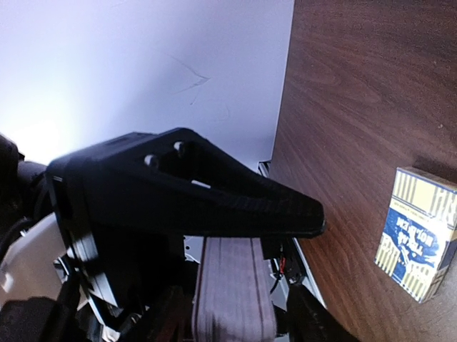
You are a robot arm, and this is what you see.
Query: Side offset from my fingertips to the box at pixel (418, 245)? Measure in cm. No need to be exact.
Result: 14 cm to the right
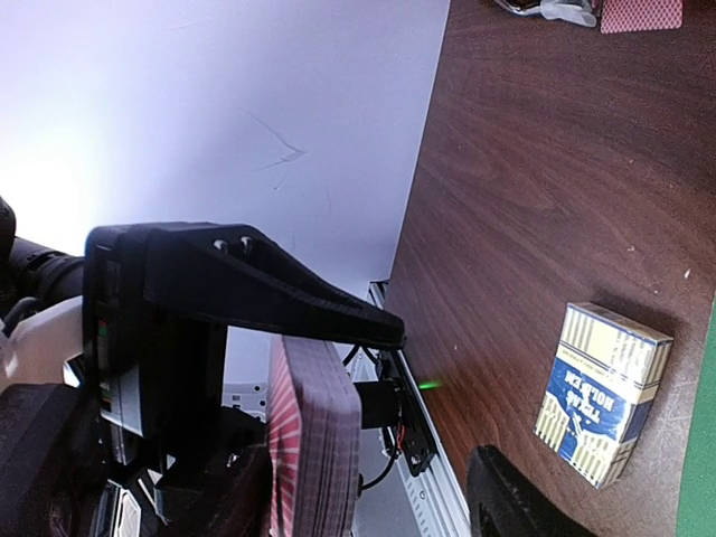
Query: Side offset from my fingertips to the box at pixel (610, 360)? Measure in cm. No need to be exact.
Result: 13 cm to the right
